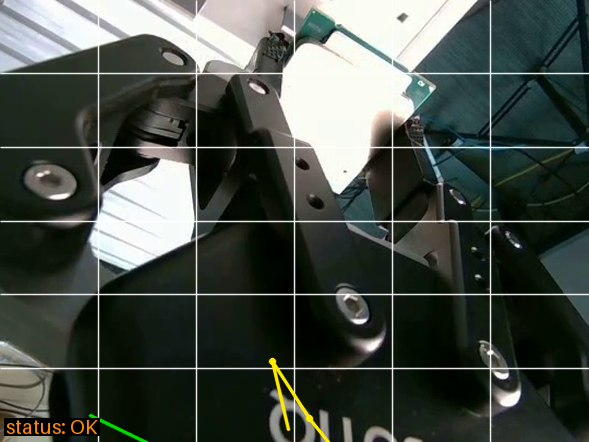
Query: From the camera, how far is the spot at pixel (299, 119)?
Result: Depth: 0.15 m.
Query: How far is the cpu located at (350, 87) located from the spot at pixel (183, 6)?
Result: It comes to 0.26 m.
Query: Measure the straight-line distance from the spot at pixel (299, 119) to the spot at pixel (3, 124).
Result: Roughly 0.10 m in a straight line.
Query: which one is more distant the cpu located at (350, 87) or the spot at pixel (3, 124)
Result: Looks like the cpu located at (350, 87).
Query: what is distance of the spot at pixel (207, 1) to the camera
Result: The camera is 0.36 m from the spot at pixel (207, 1).
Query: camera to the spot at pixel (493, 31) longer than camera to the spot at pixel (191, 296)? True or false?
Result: true
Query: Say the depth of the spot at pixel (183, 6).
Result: The spot at pixel (183, 6) sits about 0.35 m away.
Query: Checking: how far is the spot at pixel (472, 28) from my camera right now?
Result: I'd estimate 1.06 m.
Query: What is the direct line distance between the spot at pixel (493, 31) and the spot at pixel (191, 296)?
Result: 1.23 m or so.
